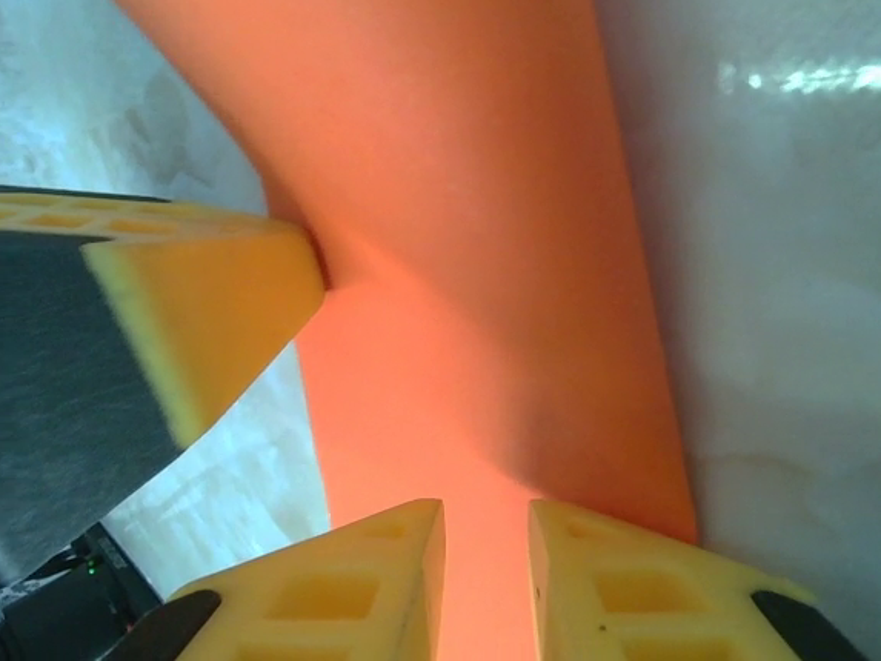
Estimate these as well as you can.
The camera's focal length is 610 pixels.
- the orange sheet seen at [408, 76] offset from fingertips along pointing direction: 0.024 meters
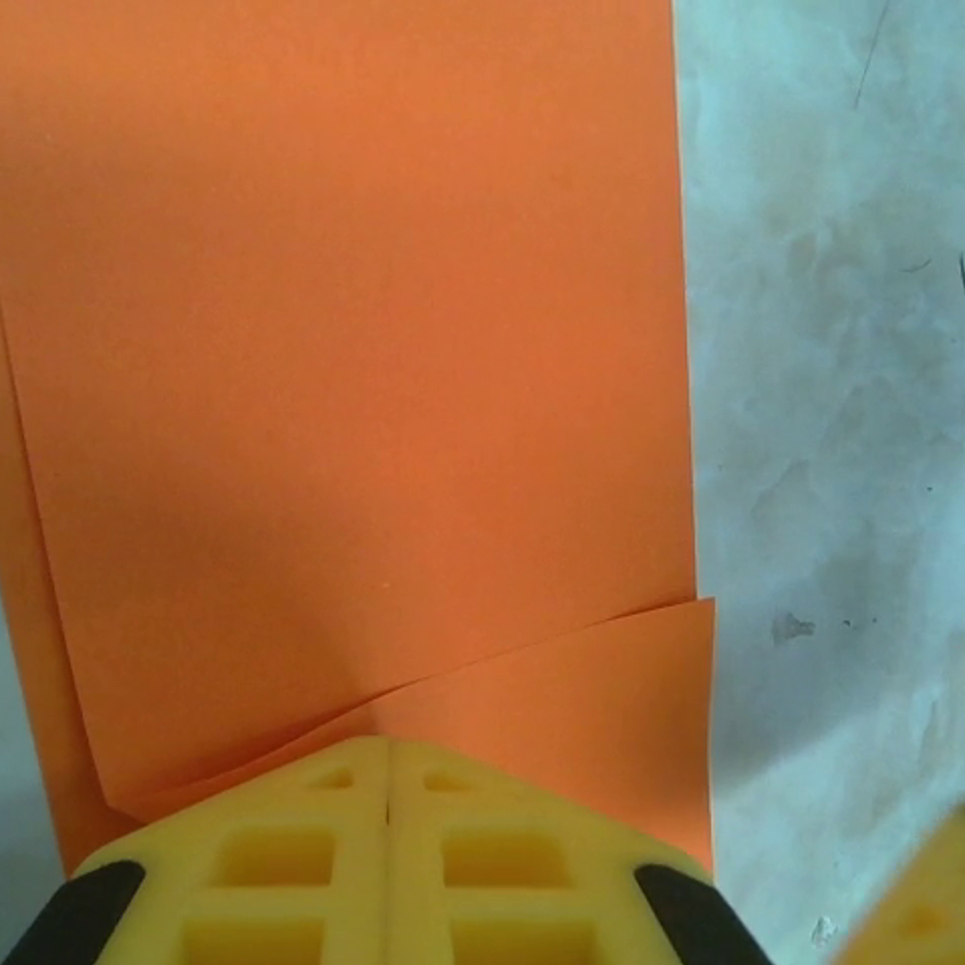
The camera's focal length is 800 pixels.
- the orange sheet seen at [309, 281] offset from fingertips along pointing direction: 0.016 meters
